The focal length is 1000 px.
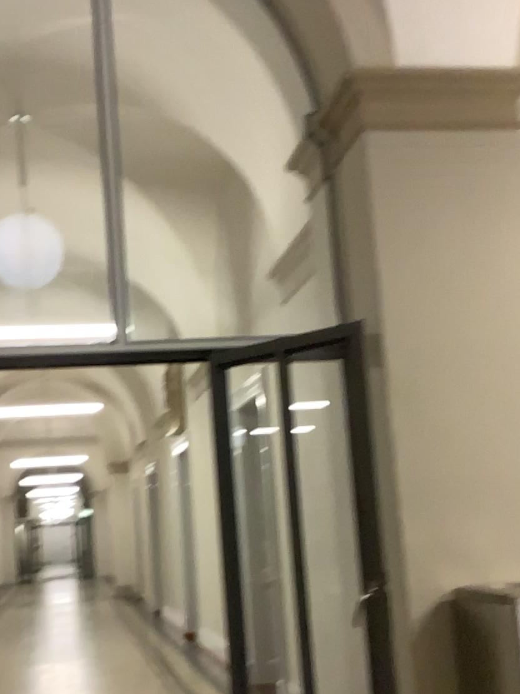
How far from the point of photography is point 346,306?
14.6 feet

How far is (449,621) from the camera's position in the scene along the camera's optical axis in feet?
13.7

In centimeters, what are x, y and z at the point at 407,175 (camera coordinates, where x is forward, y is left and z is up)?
(454, -66, 76)

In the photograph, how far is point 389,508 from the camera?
422 centimetres

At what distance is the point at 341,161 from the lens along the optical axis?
4.55 metres

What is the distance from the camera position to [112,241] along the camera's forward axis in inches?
160

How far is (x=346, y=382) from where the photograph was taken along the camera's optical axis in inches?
167

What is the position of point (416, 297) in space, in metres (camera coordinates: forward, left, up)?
(4.43, -0.69, 0.21)

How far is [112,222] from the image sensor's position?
4073mm

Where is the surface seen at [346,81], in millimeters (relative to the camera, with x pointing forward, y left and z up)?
(4651, -392, 1206)

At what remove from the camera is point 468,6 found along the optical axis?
4710mm

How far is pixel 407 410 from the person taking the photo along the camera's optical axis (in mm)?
4327
